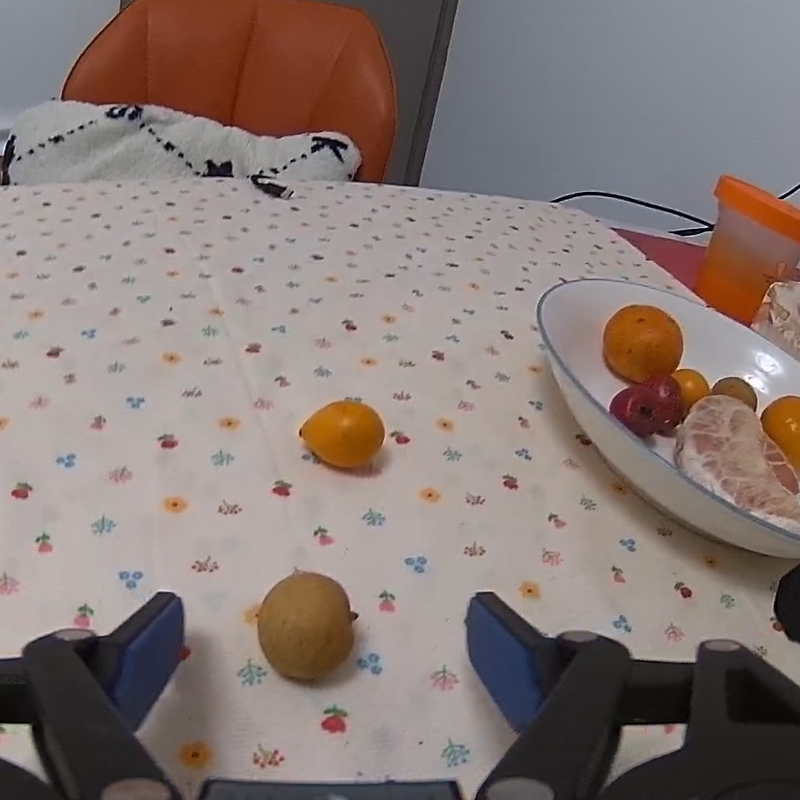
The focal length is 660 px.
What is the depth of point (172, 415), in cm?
24.6
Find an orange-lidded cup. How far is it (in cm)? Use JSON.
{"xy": [758, 241], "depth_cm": 42.0}
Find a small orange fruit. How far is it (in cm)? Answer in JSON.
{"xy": [641, 336], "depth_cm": 29.6}
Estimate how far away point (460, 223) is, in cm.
48.7
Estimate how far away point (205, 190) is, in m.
0.46
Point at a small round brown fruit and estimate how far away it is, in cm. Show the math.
Pixel: (303, 614)
Endpoints: (282, 579), (329, 671)
Size in the image = √((329 - 282)² + (671 - 579)²) = 103 px
Real size ≈ 2.7 cm
Depth = focal length × real size / size in the image = 660 × 2.7 / 103 = 17.3 cm
